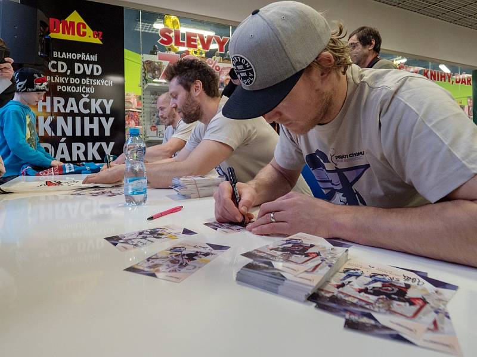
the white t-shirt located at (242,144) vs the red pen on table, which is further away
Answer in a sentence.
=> I'd go with the white t-shirt.
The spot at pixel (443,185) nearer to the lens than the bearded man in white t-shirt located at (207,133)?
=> yes
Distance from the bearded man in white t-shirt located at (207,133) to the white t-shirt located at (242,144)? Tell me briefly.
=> Roughly 0.13 m.
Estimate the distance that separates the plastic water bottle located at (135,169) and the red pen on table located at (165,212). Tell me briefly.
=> Approximately 0.33 m.
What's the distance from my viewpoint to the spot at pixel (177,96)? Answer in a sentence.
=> It's 1.79 m away.
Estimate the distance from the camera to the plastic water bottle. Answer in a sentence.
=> Its depth is about 1.40 m.
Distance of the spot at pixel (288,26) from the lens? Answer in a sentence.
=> The camera is 0.90 m from the spot at pixel (288,26).
